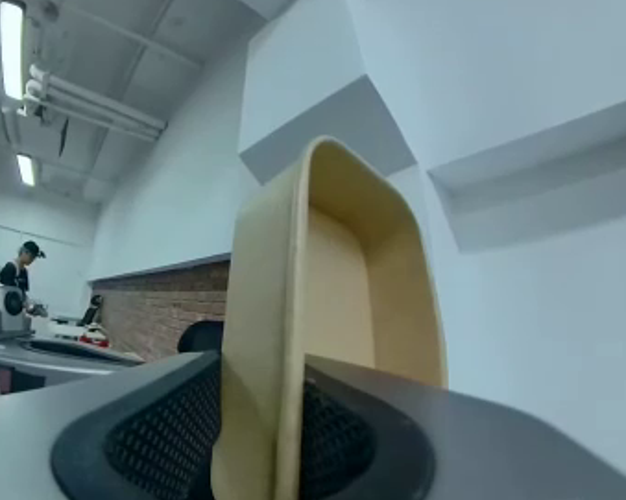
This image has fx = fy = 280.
pixel <318, 39> depth (from camera) (meters): 0.58
real distance pixel <82, 286> to pixel <54, 268> (meters): 0.65
pixel <54, 268> depth (meters): 3.73
lens-to-pixel <181, 323> distance (meters): 1.50
pixel <135, 74> z-depth (meters): 1.86
real distance pixel <226, 190> to pixel <181, 323> (meters): 0.87
